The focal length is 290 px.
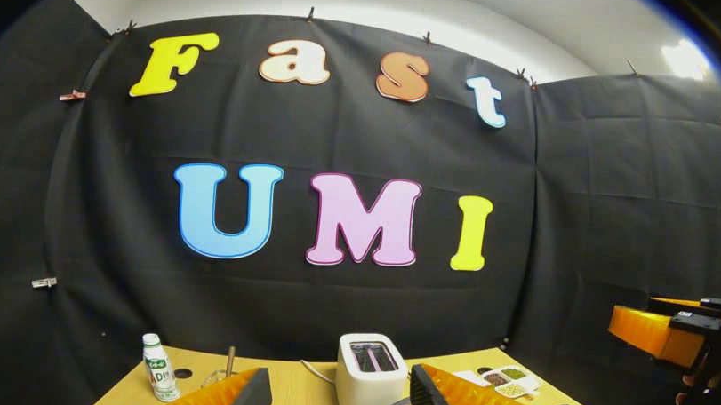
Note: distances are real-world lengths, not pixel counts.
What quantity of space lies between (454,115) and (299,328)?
3.051 feet

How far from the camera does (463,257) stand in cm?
90.0

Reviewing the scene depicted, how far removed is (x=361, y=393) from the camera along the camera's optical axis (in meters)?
0.388

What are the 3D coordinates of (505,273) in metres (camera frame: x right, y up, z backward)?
(0.550, -0.281, -0.955)

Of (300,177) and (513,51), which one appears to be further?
(513,51)

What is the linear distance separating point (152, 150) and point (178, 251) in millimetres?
340

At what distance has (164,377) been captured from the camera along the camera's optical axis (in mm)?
352

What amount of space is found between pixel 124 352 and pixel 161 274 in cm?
32.4

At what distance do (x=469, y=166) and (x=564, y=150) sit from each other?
18.23 inches

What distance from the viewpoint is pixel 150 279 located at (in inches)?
24.06

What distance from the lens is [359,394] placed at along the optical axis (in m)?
0.388

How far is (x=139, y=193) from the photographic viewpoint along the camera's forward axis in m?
0.627

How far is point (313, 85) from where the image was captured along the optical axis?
2.575 feet

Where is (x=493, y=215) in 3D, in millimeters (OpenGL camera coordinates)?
(472, -38, -943)

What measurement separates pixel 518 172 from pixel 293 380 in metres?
1.089

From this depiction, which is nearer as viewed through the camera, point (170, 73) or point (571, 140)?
point (170, 73)

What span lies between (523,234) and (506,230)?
0.106 m

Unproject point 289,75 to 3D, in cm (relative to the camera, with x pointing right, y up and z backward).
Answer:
(-20.4, 44.4, -77.0)

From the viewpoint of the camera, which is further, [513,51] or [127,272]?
[513,51]

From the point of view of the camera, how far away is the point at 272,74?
2.476 feet

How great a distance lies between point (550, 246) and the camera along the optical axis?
916 mm
